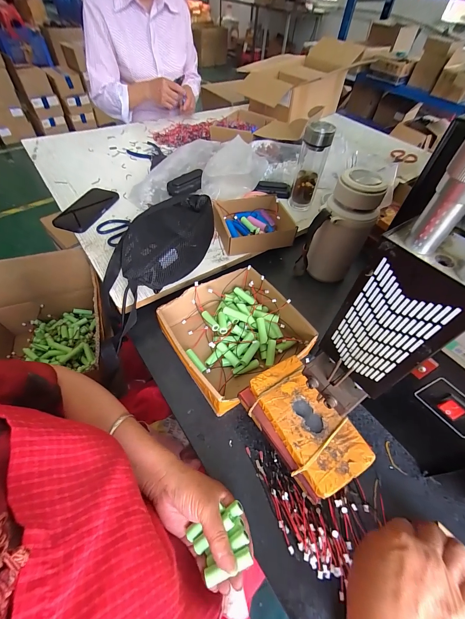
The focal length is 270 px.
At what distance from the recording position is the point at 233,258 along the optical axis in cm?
59.0

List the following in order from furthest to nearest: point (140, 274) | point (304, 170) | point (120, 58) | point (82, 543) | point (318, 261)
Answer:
point (120, 58) → point (304, 170) → point (318, 261) → point (140, 274) → point (82, 543)

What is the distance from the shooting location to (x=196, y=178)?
67.0 centimetres

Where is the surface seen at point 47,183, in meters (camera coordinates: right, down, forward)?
(-0.506, -0.346, 0.726)

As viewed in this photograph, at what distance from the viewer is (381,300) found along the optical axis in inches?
6.99

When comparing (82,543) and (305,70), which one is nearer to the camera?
(82,543)

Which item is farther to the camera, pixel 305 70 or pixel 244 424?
pixel 305 70

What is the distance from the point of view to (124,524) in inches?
8.42

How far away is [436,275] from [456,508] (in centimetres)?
41.2

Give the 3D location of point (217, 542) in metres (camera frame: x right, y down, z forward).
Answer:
(-0.015, 0.235, 0.267)

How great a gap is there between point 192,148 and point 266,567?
36.39 inches

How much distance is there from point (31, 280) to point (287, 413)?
69.5 centimetres

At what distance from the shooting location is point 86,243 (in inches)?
23.11

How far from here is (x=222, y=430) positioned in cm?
40.2

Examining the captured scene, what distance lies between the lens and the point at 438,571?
0.727 feet

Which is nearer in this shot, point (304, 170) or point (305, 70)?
point (304, 170)

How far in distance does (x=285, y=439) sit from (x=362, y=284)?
21.7 cm

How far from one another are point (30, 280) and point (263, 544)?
2.414ft

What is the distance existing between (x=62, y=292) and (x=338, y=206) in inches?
28.04

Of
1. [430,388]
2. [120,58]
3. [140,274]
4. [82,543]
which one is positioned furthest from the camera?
[120,58]

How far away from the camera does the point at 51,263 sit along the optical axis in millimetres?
649

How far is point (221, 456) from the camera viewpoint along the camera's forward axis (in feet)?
1.234

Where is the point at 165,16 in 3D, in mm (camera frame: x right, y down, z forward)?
(-274, -1196, 1083)
